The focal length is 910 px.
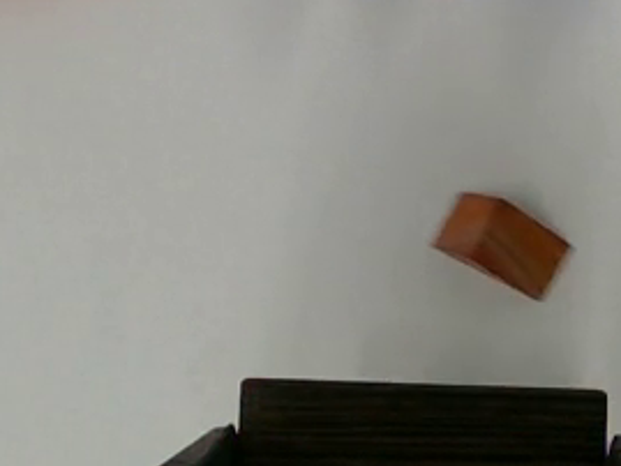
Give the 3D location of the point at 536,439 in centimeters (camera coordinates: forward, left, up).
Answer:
(14.1, -3.6, -3.3)

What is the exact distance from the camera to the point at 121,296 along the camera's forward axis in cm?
47.9

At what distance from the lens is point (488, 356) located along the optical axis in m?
0.40

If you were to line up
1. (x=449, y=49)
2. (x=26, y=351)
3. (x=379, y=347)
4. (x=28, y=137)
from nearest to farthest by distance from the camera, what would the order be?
(x=379, y=347), (x=449, y=49), (x=26, y=351), (x=28, y=137)

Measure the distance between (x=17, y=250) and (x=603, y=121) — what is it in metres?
0.31

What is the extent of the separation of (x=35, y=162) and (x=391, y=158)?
0.663ft

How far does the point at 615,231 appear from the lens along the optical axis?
1.276 feet

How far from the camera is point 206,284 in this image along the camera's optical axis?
462 mm

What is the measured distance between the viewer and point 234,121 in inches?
18.95

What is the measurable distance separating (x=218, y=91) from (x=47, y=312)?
145mm

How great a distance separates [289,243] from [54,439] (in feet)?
0.51

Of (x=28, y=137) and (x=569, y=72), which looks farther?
(x=28, y=137)

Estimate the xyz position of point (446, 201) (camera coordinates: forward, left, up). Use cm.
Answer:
(42.4, -6.4, 1.4)

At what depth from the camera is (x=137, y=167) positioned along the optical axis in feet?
1.63

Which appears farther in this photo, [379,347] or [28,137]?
[28,137]

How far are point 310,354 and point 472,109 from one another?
0.14 metres

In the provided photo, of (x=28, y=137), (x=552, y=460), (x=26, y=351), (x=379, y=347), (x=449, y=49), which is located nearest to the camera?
(x=552, y=460)

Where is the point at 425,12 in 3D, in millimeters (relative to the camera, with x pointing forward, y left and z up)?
(456, -58, 107)

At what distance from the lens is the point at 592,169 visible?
40.1 centimetres

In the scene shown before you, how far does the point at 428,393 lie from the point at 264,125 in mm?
342

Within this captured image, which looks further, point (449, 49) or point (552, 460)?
point (449, 49)

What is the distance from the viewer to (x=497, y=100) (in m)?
0.43

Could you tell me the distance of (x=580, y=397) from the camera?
0.465 ft
